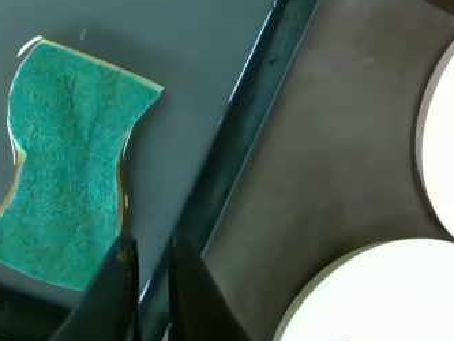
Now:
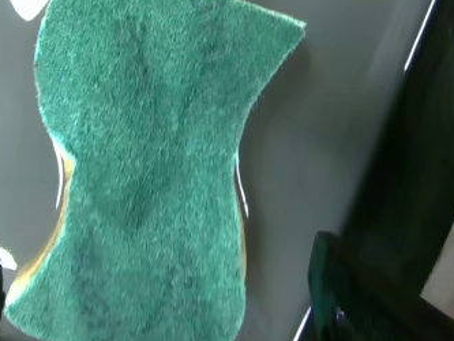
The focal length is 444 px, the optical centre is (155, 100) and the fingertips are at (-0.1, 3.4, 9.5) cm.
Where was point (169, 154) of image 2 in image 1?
[81, 154]
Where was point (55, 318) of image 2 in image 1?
[4, 247]
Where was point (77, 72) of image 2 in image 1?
[33, 105]
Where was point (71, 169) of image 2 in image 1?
[23, 158]
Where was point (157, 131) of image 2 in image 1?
[75, 141]
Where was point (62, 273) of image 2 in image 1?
[11, 220]
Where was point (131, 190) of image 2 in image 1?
[58, 172]
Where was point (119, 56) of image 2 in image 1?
[58, 98]
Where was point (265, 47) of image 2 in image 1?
[137, 100]
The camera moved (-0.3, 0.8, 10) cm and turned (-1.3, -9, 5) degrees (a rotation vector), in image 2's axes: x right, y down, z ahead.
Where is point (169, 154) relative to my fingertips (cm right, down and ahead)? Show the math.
In image 1: (81, 154)
Lens distortion: small, but there's too little parallax to triangulate reliably
Depth ≈ 12.4 cm
Right of the camera = (x - centre x) · depth / focal length = (169 - 155) · 12.4 / 444 = 0.4 cm
Down from the camera = (y - centre y) · depth / focal length = (154 - 100) · 12.4 / 444 = 1.5 cm
Offset = (right, down, depth) - fingertips = (0.4, 1.5, 12.4) - (-0.1, 3.4, 9.5) = (0.5, -1.9, 2.9) cm
Would closing now pinch that exact spot? no
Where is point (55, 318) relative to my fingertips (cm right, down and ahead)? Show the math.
In image 1: (4, 247)
Lens distortion: small
Corrected for the turn = (4, 247) rotated by (1.3, 9, -5) degrees = (91, 240)
Disparity in y = 240 - 318 = -78 px
Pixels from centre = 240 - 100 = 140 px
Depth = (focal length · move down - pixels from centre · move ahead) / disparity = (444 · 0.8 - 140 · 10) / (-78) = (355.2 - 1400) / (-78) = -1044.8 / (-78) = 13.4 cm
Right of the camera = (x - centre x) · depth / focal length = (55 - 155) · 13.4 / 444 = -3.0 cm
Down from the camera = (y - centre y) · depth / focal length = (318 - 100) · 13.4 / 444 = 6.6 cm
Offset = (right, down, depth) - fingertips = (-3.0, 6.6, 13.4) - (-0.1, 3.4, 9.5) = (-2.9, 3.2, 3.9) cm
Would closing now pinch that exact spot? no
